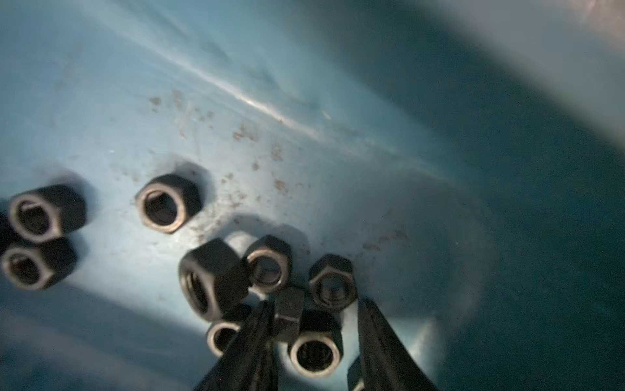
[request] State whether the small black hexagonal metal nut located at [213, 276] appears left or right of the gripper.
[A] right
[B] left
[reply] [B] left
